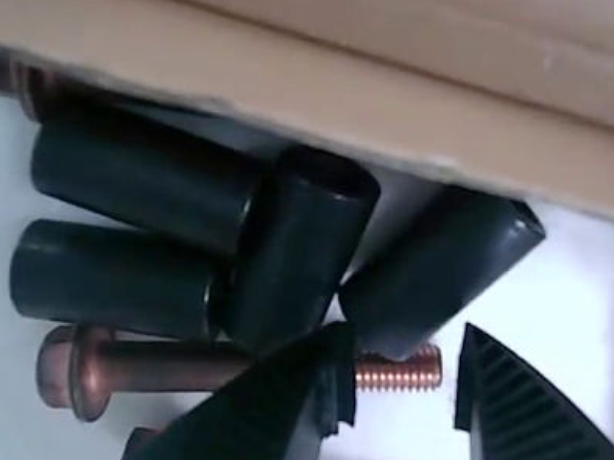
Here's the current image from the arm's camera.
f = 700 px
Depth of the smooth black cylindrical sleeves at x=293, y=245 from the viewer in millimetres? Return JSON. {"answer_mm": 118}
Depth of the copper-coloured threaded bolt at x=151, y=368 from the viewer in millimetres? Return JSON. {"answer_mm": 143}
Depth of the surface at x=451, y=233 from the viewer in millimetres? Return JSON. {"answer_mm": 117}
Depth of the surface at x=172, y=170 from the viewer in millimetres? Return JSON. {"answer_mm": 119}
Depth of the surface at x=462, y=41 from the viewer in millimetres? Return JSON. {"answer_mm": 112}
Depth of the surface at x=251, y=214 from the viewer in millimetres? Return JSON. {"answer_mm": 120}
